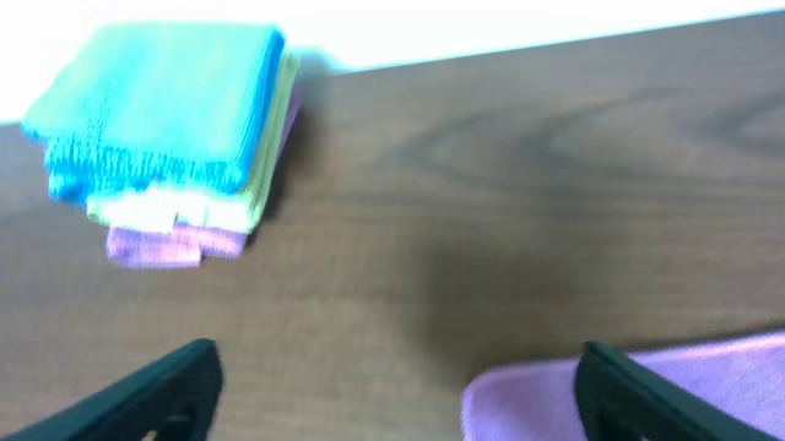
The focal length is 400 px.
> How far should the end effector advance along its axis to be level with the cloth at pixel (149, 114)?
0.182 m
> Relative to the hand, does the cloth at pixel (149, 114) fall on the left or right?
left
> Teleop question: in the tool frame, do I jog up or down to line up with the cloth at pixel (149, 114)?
up
